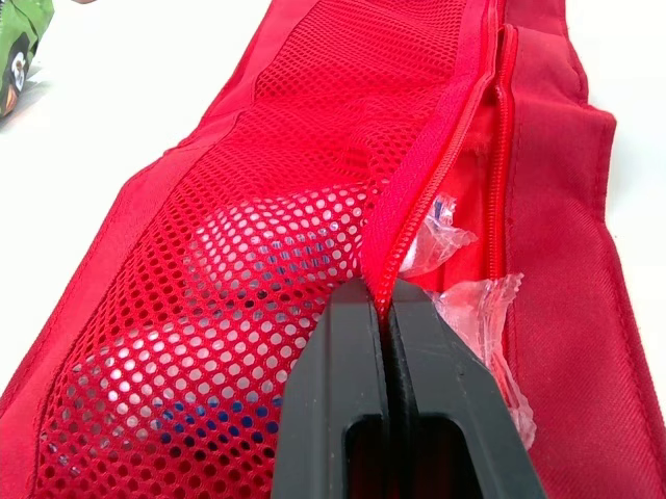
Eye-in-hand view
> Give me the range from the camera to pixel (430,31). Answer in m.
Approximately 0.173 m
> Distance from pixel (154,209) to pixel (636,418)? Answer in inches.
Approximately 6.0 in
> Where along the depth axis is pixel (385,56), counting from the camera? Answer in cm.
Approximately 16.7 cm
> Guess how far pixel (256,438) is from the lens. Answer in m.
Approximately 0.088 m
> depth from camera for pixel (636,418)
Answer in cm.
Approximately 9.5 cm
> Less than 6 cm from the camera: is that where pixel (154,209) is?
No
